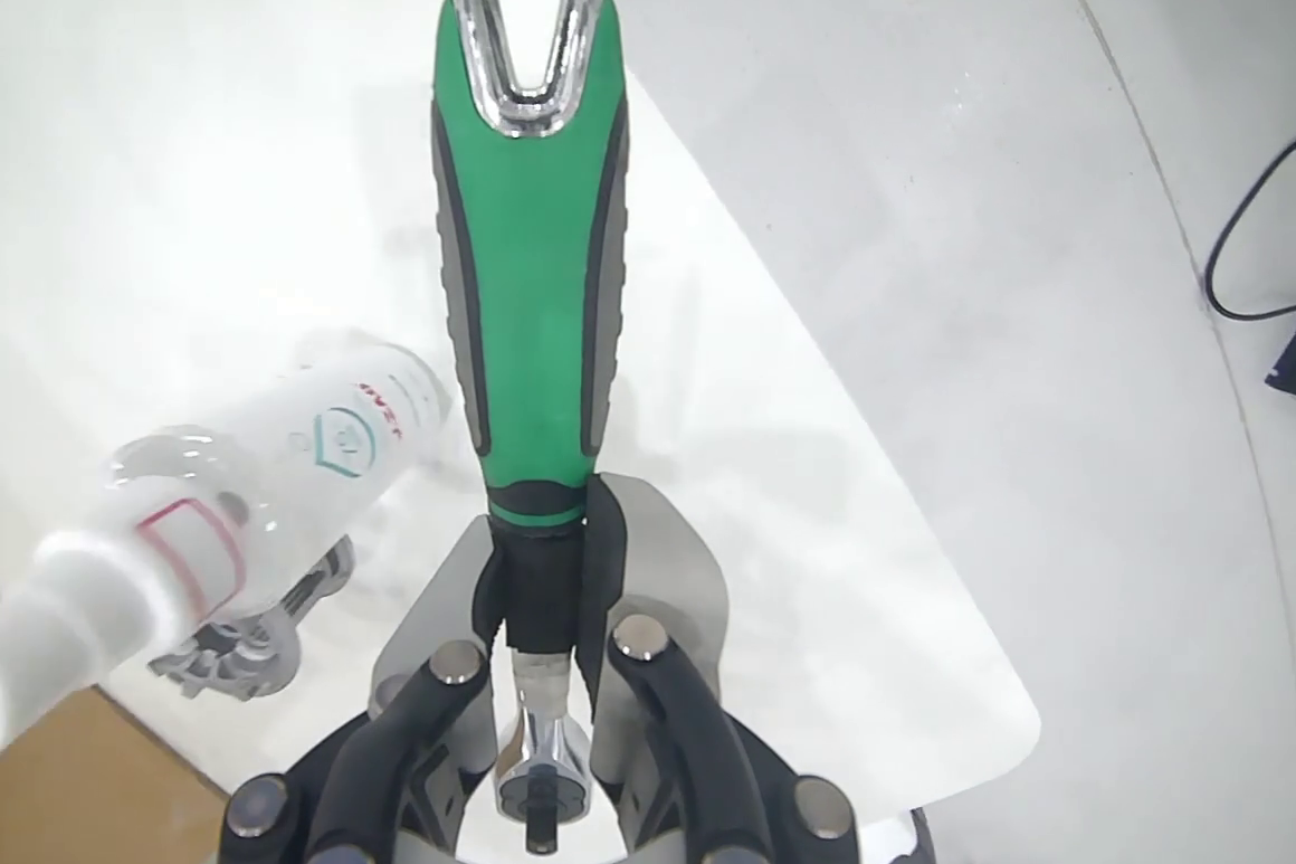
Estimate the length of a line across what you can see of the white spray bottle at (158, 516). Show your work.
Physical size ≈ 3.4 cm
Edge pixels: (123, 448), (212, 620)
Apparent size = √((212 − 123)² + (620 − 448)²) = 194 px
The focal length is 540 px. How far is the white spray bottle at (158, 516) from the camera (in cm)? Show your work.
Depth = focal length × physical size ÷ apparent size = 540 × 3.4 ÷ 194 = 9.5 cm
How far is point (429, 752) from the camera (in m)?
0.076
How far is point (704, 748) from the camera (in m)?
0.071
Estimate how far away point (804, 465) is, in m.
0.175
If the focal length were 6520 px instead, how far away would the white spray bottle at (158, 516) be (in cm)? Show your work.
Depth = focal length × physical size ÷ apparent size = 6520 × 3.4 ÷ 194 = 114.3 cm
